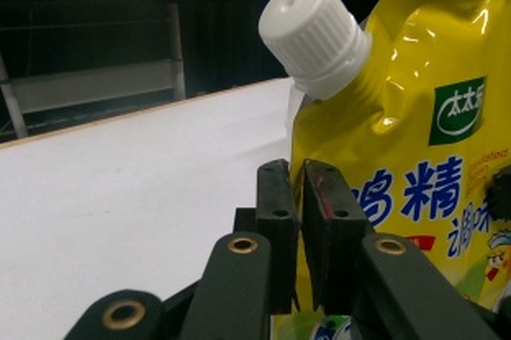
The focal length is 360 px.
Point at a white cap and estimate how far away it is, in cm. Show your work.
Pixel: (316, 41)
Edges: (281, 62), (346, 12)
Span in pixels = √((346 − 281)² + (62 − 12)²) = 82 px
Physical span ≈ 2.2 cm
Depth = focal length × physical span / span in pixels = 360 × 2.2 / 82 = 9.7 cm
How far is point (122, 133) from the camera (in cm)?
44.3
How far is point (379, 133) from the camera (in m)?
0.12
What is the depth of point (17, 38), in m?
1.39
